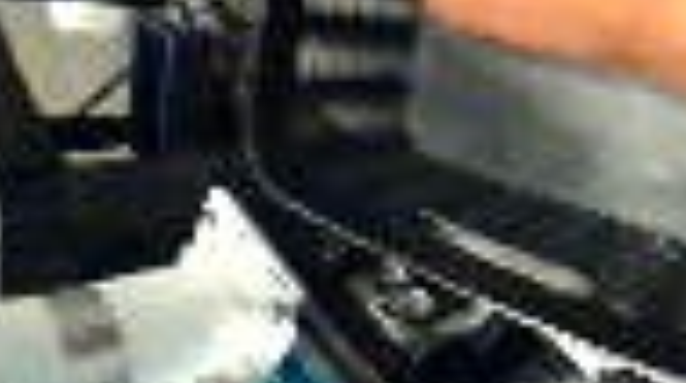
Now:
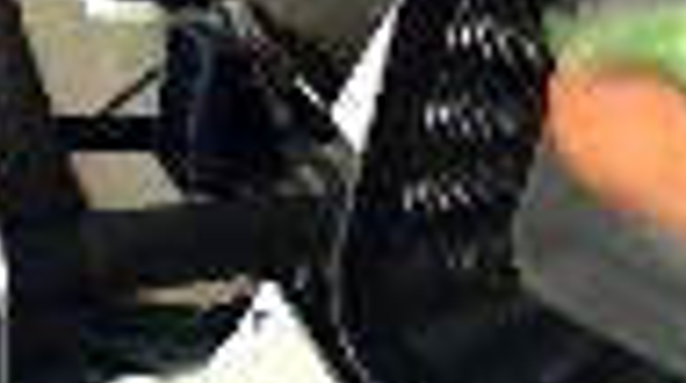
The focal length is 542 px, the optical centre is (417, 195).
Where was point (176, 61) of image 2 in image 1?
[143, 55]
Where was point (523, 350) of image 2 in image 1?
[411, 183]
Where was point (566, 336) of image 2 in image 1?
[453, 178]
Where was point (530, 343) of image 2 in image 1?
[419, 180]
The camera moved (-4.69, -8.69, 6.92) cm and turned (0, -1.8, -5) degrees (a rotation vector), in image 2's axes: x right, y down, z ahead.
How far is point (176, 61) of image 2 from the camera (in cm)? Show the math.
In image 1: (143, 55)
Lens distortion: too large to triangulate
Depth by eye ≈ 127.0 cm
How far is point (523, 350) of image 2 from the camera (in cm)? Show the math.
In image 1: (411, 183)
Lens distortion: small
With the camera's turn undone = (411, 183) rotated by (0, 1.8, 5) degrees = (429, 183)
Parallax in y = 183 - 350 = -167 px
Pixels from centre = 183 - 195 = -12 px
Depth = (focal length · move down - pixels from centre · move ahead) / parallax = (542 · (-8.69) - (-12) · 6.92) / (-167) = (-4709.98 - (-83.04)) / (-167) = -4626.94 / (-167) = 27.7 cm
